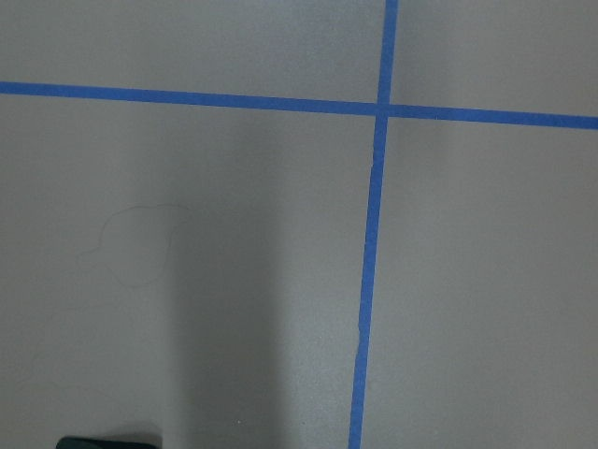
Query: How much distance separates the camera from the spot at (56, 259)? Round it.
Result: Somewhere near 15 inches.
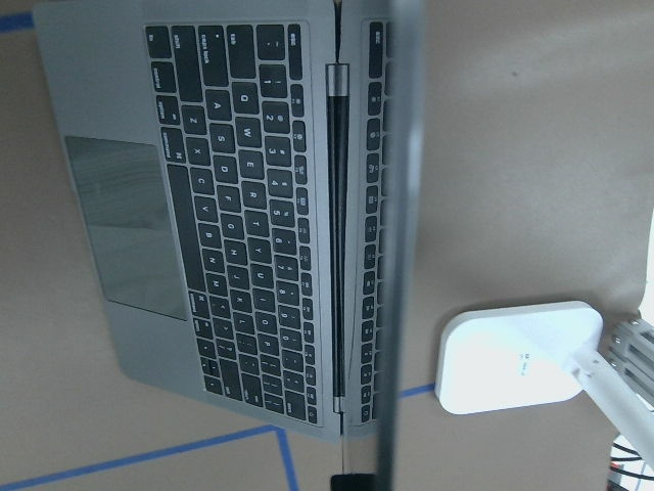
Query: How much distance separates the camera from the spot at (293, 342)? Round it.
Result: Somewhere near 14 inches.
